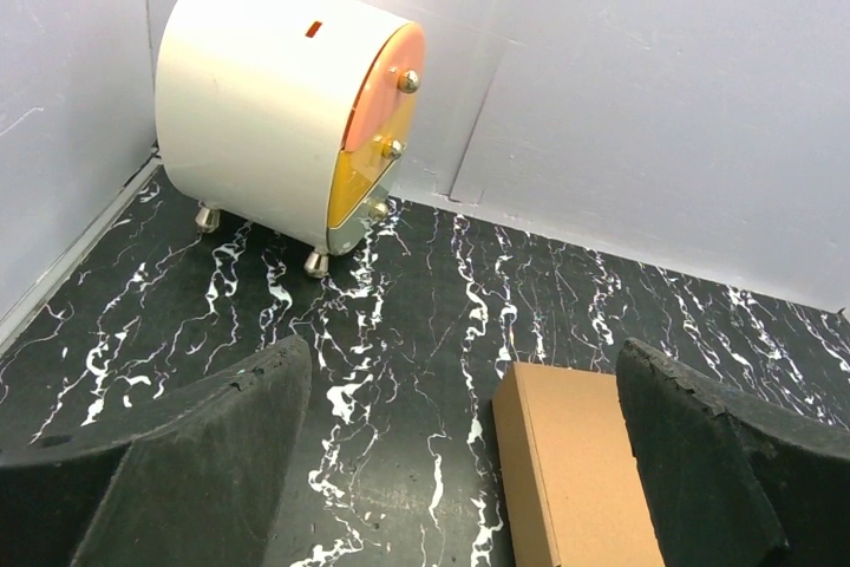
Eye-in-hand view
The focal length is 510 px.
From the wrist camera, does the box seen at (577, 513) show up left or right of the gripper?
right
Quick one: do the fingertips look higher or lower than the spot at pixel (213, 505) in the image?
higher
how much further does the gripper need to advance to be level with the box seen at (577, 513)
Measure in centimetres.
3.2
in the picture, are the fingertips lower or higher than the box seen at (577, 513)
higher
